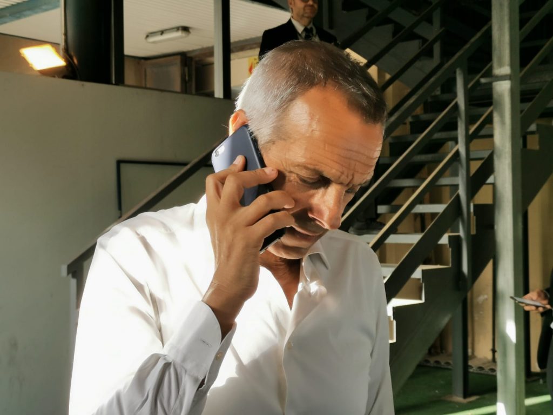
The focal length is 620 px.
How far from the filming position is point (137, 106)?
16.5 feet

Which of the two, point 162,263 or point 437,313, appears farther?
point 437,313

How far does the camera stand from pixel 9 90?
14.3 feet

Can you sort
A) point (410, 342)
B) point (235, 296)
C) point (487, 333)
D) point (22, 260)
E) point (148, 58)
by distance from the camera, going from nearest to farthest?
point (235, 296) → point (410, 342) → point (22, 260) → point (487, 333) → point (148, 58)

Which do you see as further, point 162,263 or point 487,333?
point 487,333

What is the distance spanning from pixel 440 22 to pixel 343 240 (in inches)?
172

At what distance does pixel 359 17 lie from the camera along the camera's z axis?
5.71 meters

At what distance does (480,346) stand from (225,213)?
6007 millimetres

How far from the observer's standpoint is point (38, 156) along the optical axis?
4.51 meters

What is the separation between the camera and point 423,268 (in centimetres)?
369

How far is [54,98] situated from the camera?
4578 millimetres

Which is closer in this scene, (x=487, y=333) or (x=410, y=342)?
(x=410, y=342)

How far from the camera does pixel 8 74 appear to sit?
435 centimetres

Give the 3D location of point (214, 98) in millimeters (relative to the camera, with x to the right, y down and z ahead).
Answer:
(-552, -972, 5574)

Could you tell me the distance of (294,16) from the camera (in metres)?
4.51

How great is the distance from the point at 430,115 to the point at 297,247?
422 cm

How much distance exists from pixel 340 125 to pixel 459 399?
15.0 ft

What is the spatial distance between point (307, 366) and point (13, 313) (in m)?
3.69

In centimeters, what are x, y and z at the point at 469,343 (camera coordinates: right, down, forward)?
(200, 141, 646)

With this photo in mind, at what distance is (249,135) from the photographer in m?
1.18

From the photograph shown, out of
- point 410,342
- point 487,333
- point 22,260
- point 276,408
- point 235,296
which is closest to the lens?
point 235,296

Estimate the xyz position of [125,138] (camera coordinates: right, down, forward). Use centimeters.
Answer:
(-120, -55, 495)

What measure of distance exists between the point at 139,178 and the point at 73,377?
4.12 metres
